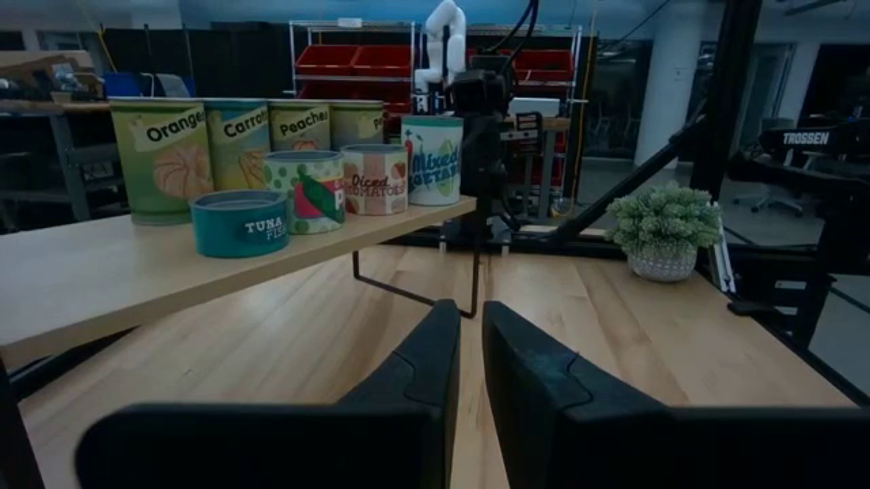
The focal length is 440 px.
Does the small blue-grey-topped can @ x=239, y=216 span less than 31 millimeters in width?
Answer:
no
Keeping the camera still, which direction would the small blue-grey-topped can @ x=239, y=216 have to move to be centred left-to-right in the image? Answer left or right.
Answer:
right
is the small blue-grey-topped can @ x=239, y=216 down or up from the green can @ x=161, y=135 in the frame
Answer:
down
